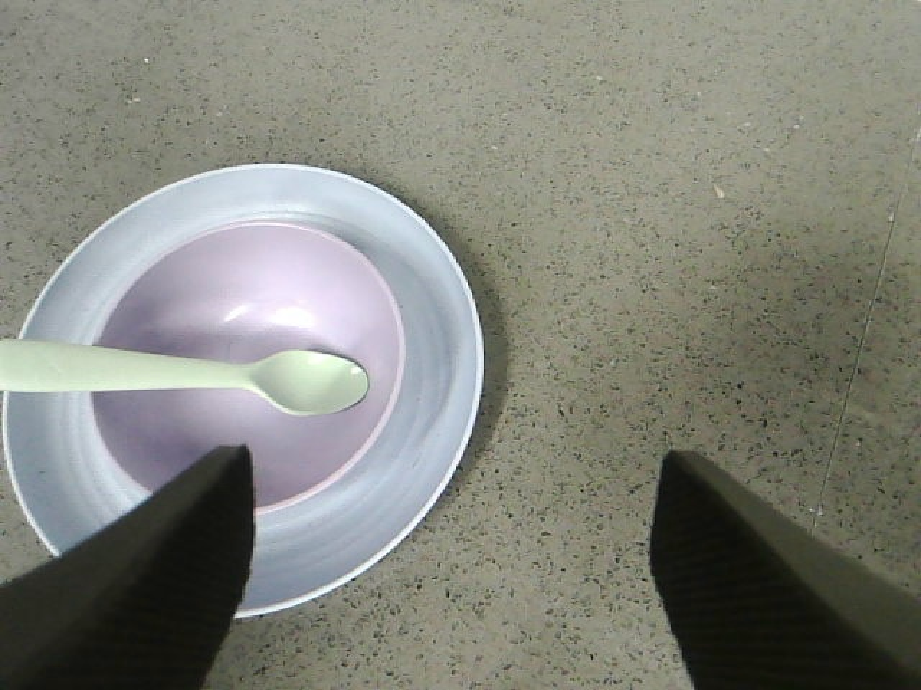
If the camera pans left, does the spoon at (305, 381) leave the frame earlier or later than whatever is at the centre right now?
Later
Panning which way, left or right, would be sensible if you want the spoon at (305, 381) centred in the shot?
Left
